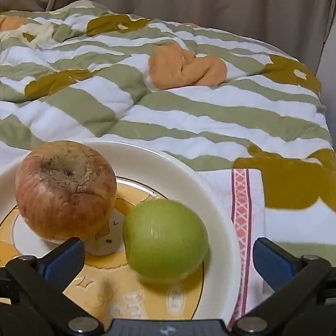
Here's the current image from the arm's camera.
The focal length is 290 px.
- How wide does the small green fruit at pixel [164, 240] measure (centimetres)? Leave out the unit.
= 5.1
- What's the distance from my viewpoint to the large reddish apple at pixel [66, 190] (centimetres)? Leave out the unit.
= 16.3
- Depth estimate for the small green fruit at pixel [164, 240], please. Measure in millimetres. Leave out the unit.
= 163
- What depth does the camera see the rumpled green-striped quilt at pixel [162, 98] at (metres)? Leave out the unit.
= 0.694
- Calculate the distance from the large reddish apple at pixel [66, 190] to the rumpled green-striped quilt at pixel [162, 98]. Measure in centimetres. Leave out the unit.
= 56.7
